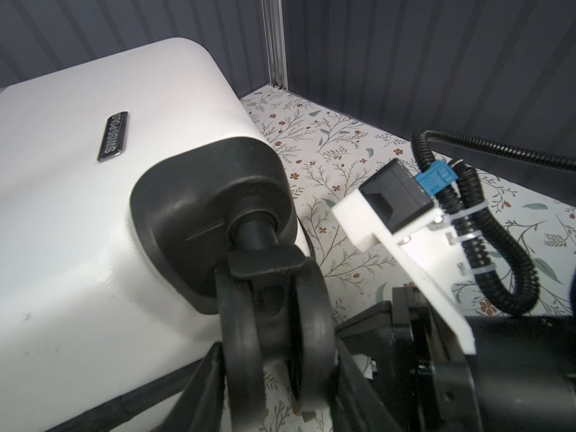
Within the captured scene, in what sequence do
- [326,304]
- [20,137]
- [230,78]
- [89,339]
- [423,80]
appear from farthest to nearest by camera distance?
[230,78] > [423,80] > [20,137] > [89,339] > [326,304]

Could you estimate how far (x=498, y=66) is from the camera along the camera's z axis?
0.383 m

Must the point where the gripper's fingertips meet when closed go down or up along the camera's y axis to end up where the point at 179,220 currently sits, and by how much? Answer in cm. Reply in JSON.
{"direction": "up", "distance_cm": 4.9}

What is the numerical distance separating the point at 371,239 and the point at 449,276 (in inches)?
1.76

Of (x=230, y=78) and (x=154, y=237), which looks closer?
(x=154, y=237)

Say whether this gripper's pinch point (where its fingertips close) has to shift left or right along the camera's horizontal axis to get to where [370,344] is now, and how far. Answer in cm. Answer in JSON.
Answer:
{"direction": "right", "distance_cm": 5.3}

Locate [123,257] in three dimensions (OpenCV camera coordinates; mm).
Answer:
(-73, 17, 104)

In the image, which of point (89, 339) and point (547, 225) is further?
point (547, 225)

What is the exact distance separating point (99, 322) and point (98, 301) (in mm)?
11

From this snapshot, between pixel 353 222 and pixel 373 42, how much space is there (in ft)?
1.652

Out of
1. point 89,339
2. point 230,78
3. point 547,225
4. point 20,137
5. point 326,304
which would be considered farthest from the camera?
point 230,78

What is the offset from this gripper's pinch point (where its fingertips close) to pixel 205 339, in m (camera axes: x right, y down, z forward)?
(-0.042, 0.015, 0.043)

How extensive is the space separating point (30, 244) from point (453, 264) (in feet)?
0.697

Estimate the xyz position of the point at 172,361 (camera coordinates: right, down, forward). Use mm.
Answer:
(-65, 77, 132)

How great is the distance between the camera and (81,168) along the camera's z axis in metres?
0.137

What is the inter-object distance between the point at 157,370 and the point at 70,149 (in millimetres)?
142

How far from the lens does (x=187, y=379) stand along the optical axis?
0.447ft

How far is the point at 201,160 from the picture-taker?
10.8cm

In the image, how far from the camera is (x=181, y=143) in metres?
0.136

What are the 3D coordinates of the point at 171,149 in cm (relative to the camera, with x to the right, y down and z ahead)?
(-6.6, -3.5, 13.4)

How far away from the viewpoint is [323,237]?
14.22 inches

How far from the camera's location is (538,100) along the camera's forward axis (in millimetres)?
373

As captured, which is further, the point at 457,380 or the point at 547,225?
the point at 547,225

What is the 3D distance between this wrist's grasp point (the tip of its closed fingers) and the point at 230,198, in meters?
0.062

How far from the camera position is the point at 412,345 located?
0.434 feet

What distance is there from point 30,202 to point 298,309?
0.156 meters

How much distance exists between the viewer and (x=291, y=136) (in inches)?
20.57
